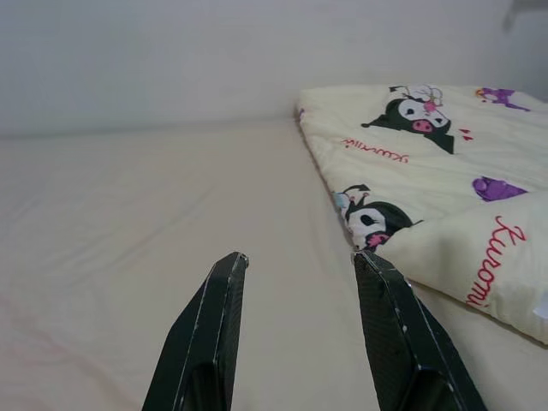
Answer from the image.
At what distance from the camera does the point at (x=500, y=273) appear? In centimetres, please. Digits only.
48
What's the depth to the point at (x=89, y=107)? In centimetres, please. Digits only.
86
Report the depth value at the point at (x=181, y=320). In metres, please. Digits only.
0.08
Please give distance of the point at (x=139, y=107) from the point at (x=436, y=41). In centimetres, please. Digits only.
79
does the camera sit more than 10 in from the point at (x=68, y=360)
Yes
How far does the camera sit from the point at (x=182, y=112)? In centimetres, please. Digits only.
91
